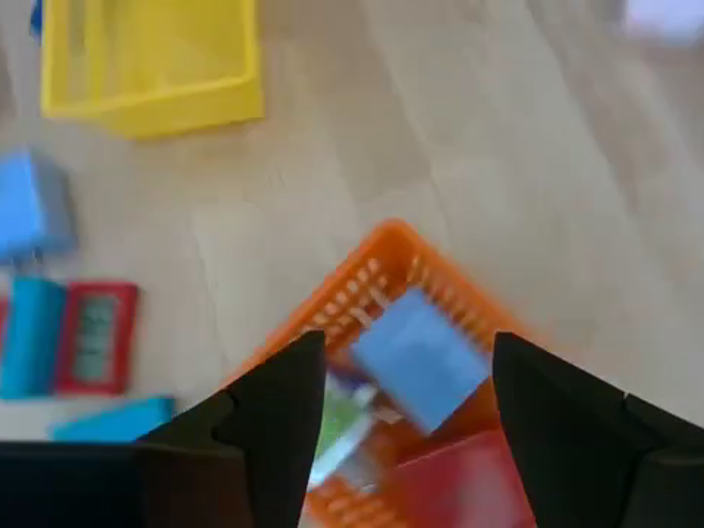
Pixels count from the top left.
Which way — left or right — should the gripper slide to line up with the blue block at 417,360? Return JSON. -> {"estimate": "right"}
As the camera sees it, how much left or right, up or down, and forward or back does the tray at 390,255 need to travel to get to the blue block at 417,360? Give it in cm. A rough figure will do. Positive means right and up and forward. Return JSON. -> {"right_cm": 1, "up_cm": -5, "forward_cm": 0}
